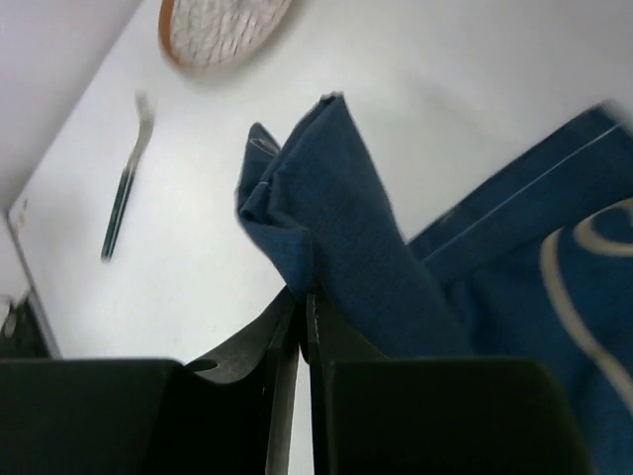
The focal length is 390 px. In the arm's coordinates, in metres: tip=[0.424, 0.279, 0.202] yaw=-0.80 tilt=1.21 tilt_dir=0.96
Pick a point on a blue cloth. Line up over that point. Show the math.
Blue cloth: at (521, 272)
Spot straight below the gripper: (414, 320)
Gap right in the picture ≈ 0.077 m
Gap up in the picture ≈ 0.027 m
Picture right, in the arm's axes = (cos(yaw), sin(yaw)) = (cos(-0.80), sin(-0.80)) = (0.697, -0.717)
Picture up, in the arm's axes = (-sin(yaw), cos(yaw)) = (0.717, 0.697)
Move = gap right × picture right + gap up × picture up = 0.077 × (0.697, -0.717) + 0.027 × (0.717, 0.697) = (0.073, -0.036) m
Target = tip + move = (0.424, 0.279) + (0.073, -0.036) = (0.497, 0.243) m
Length of the move = √(0.073² + (-0.036)²) = 0.081 m
Already lined up (within 0.02 m)? 0.081 ≥ 0.02, so no
